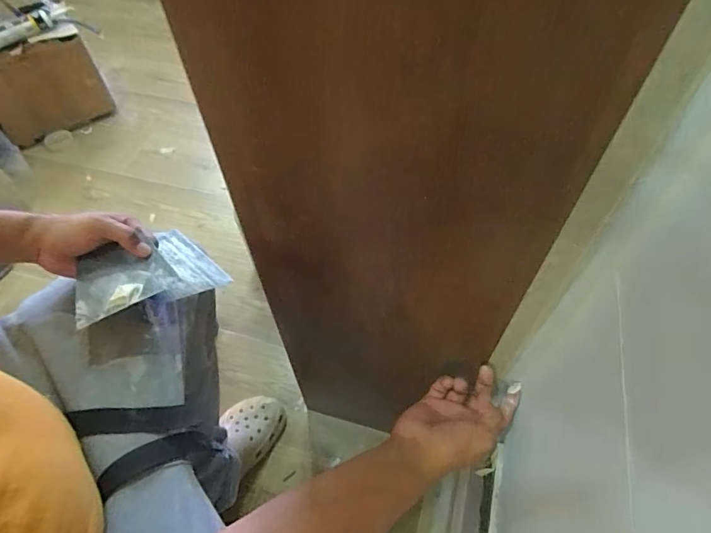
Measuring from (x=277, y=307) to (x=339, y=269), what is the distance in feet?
0.520

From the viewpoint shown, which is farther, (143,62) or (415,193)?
(143,62)

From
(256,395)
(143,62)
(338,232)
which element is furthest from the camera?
(143,62)

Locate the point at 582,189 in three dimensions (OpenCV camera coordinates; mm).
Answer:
(154, -52, 296)

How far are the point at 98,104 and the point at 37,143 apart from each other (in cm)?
23.9

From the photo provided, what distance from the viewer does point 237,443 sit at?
835 millimetres

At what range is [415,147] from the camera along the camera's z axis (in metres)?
0.310

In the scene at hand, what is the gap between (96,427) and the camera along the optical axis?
0.431m

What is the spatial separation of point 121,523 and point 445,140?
416 millimetres

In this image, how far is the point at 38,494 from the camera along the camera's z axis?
0.312 meters

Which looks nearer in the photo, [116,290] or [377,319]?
[116,290]

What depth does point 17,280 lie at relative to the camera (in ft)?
3.790

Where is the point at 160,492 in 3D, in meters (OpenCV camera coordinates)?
(-0.179, 0.207, 0.401)

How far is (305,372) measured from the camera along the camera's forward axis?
0.757 meters

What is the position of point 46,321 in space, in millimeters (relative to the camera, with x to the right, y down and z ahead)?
(-351, 63, 496)

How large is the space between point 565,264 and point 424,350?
0.249m

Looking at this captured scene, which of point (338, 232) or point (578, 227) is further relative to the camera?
point (338, 232)

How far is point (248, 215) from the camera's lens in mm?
424

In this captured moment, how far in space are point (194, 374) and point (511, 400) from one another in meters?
0.394

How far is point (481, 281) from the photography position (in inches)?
16.33

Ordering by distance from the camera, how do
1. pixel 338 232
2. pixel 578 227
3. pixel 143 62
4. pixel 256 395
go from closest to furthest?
pixel 578 227 → pixel 338 232 → pixel 256 395 → pixel 143 62

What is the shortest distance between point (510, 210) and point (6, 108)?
1.557 metres

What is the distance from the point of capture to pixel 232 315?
1.065m
